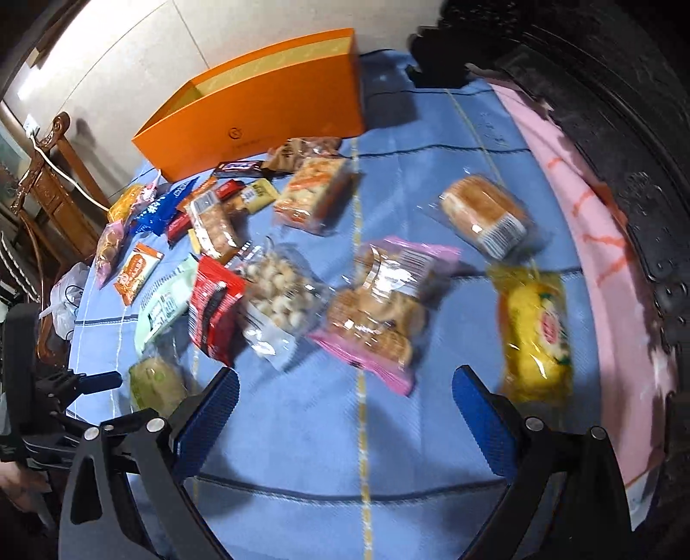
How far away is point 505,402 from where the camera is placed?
7.5 cm

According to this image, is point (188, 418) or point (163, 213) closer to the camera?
point (188, 418)

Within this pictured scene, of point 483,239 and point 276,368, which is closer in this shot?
point 483,239

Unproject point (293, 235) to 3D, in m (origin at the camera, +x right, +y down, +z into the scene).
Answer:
(-0.051, -0.056, 0.247)

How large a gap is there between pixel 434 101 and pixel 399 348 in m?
0.359

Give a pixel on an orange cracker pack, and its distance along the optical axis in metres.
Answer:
(315, 194), 0.227 metres

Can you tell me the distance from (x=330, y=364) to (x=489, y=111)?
39.6 cm

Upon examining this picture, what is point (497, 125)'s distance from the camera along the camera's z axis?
26.4cm

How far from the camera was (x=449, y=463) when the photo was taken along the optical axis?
0.147 meters

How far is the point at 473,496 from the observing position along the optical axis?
0.432 feet

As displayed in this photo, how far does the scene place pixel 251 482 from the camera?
0.538 feet

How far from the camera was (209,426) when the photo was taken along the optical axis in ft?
0.253

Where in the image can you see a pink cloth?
(604, 276)

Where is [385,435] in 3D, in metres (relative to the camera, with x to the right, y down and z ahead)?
(0.027, 0.098, 0.164)

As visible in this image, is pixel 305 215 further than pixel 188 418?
Yes

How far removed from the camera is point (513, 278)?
17.3 centimetres

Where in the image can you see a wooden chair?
(48, 181)

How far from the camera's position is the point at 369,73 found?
36.2 centimetres

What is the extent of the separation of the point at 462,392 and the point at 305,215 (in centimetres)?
18.4

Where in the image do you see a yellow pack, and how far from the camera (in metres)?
(535, 332), 0.140 metres

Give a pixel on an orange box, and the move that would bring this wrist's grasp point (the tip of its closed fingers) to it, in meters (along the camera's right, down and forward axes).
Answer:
(268, 112), offset (-0.094, -0.250, 0.122)

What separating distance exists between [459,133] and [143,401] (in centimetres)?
44.3
